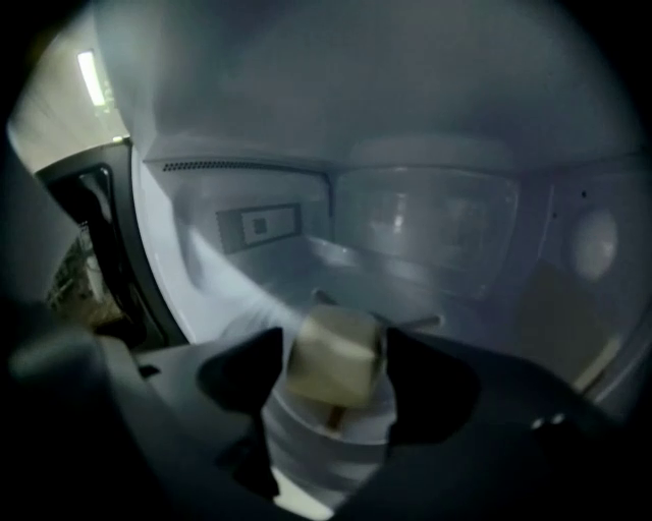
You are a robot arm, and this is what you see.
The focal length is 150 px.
From the camera's point of view, which is nearer: the white cup located at (334, 358) or the spot at (250, 304)?
white cup located at (334, 358)
Farther one, the spot at (209, 307) or the spot at (287, 275)?
spot at (287, 275)
How far is the spot at (269, 203) from me, looking through this camera? (Unit: cm) Just the number.
20.0
Say the depth of the spot at (210, 295). (Unit: cm) Just the number.
14.6
